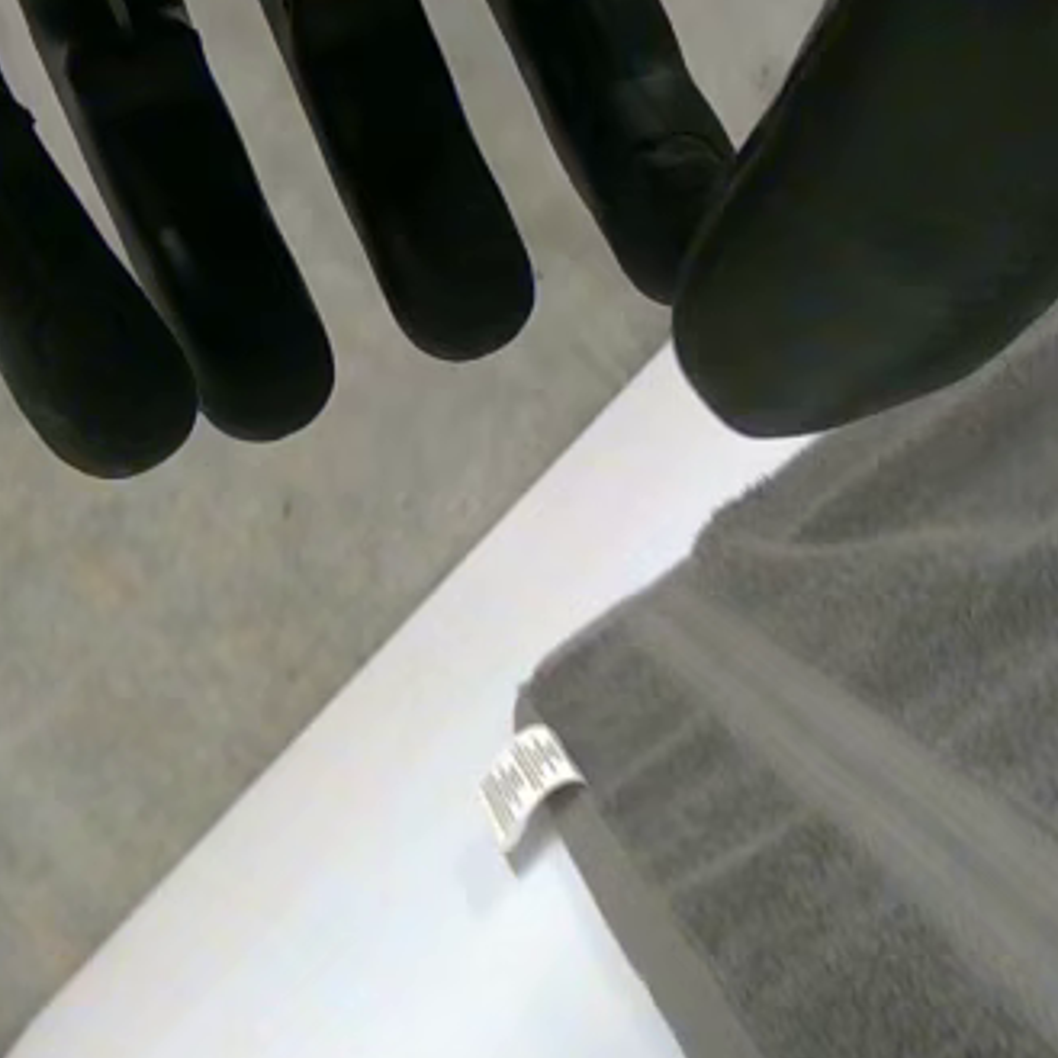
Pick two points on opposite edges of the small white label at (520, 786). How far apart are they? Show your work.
True span ≈ 4.4 cm
Opposite edges: (489, 818), (561, 745)
Span in pixels = √((561 − 489)² + (818 − 745)²) = 103 px
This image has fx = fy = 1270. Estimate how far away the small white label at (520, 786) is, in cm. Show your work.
Distance = focal length × true span / span in pixels = 1270 × 4.4 / 103 = 54.3 cm
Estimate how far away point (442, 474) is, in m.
0.771
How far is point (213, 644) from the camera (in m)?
0.733
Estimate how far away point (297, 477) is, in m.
0.743
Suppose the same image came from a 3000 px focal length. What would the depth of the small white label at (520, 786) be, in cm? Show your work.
Distance = focal length × true span / span in pixels = 3000 × 4.4 / 103 = 128.2 cm
